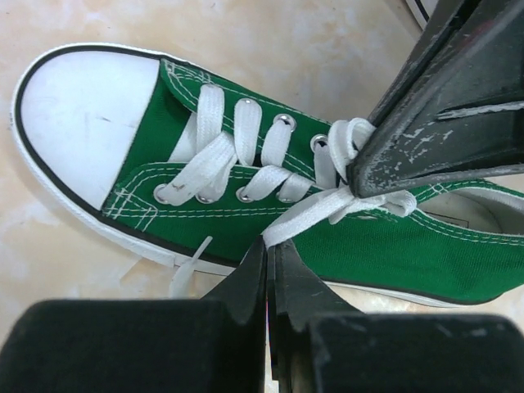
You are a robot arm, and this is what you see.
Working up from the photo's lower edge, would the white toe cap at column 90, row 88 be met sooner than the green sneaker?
no
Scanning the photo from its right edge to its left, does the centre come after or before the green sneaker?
before
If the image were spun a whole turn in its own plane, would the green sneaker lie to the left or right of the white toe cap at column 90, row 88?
right
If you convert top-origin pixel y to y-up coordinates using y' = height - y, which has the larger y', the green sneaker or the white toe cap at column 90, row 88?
the white toe cap
